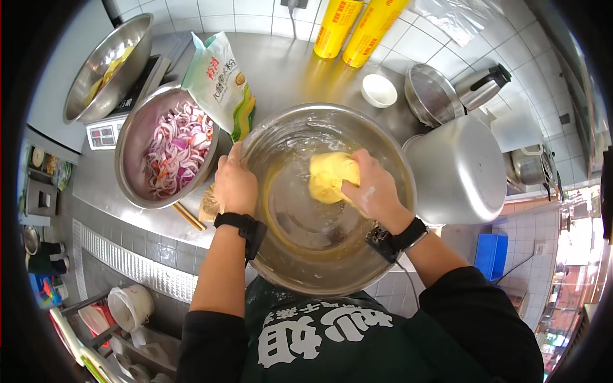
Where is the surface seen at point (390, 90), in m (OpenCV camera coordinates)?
(0.237, -0.343, 0.548)

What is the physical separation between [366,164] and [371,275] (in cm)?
24.4

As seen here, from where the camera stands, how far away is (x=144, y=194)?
1.166 ft

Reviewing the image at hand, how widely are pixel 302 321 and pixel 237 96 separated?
0.444m

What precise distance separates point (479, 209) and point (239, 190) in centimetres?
51.3

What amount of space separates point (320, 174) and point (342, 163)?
0.075 metres

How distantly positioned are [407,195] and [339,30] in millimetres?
528

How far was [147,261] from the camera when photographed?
101.0cm

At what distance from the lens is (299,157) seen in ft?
1.677

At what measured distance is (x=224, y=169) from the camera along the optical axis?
302mm

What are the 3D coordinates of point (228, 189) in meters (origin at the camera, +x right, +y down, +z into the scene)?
(-0.144, -0.009, 0.294)

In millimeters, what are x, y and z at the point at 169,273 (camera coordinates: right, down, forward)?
(-1070, 565, 1041)

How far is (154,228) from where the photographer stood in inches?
15.94

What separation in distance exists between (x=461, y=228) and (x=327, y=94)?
1.709 m

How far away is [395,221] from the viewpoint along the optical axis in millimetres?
288

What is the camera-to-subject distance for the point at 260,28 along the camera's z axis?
0.519 meters

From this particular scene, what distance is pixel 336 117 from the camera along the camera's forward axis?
441 mm

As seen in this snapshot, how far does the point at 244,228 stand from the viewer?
27.3 cm
